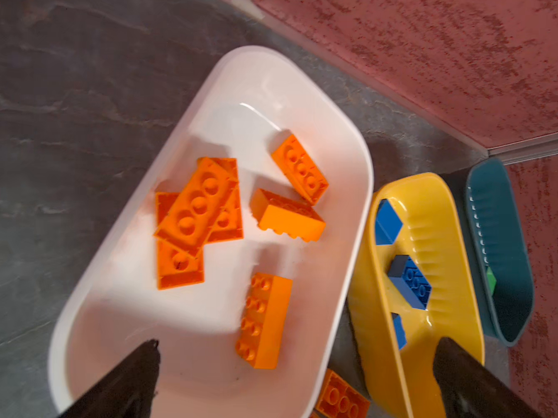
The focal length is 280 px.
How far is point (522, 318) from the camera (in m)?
0.43
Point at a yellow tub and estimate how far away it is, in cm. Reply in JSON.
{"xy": [400, 381], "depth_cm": 25.1}
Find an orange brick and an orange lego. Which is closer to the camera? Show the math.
Orange brick: pixel (295, 163), depth ≈ 28.1 cm
Orange lego: pixel (270, 287), depth ≈ 22.4 cm
Compare the depths: 22.4 < 28.1
Closer to the camera: orange lego
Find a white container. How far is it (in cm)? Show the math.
Position in the image: (220, 402)
Endpoints: (120, 214), (344, 296)
Span in pixels = √((344 − 120)² + (296 − 214)²) = 239 px
Physical span ≈ 16.4 cm
Distance from the camera = focal length × physical span / span in pixels = 280 × 16.4 / 239 = 19.2 cm
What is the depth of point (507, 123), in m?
0.53
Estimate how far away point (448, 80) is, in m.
0.41
